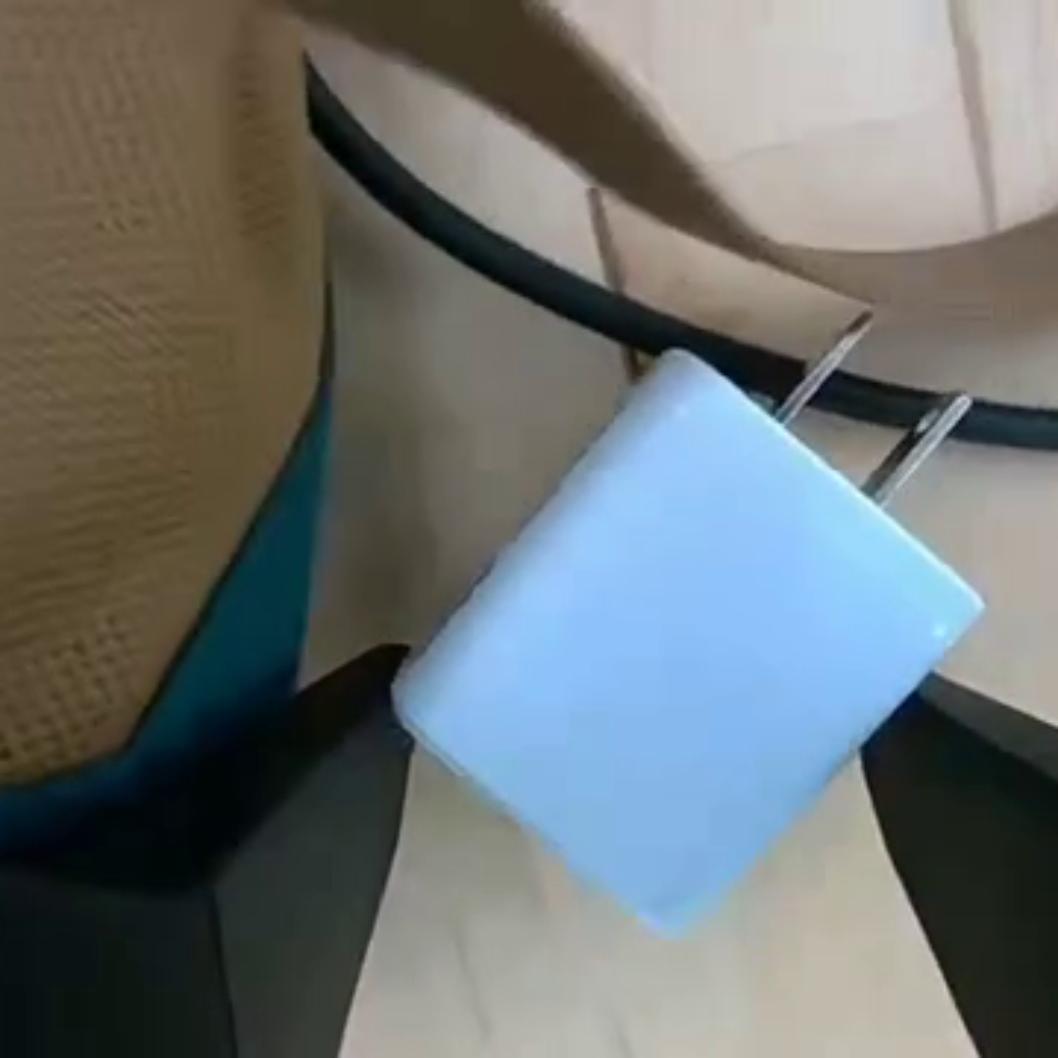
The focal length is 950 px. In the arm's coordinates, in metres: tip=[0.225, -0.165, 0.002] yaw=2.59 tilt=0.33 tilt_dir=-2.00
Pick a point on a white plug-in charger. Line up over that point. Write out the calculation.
White plug-in charger: pixel (712, 615)
Going straight down, the gripper lands at: (616, 704)
Error right in the image ≈ 0.007 m
Error up in the image ≈ 0.013 m
Image right, in the arm's axes = (cos(yaw), sin(yaw)) = (cos(2.59), sin(2.59)) = (-0.852, 0.524)
Image up, in the arm's axes = (-sin(yaw), cos(yaw)) = (-0.524, -0.852)
Move = error right × image right + error up × image up = 0.007 × (-0.852, 0.524) + 0.013 × (-0.524, -0.852) = (-0.013, -0.007) m
Goal = tip + move = (0.225, -0.165) + (-0.013, -0.007) = (0.212, -0.172) m
Length of the move = √((-0.013)² + (-0.007)²) = 0.015 m
Lined up before moving (within 0.02 m)? 0.015 < 0.02, so yes
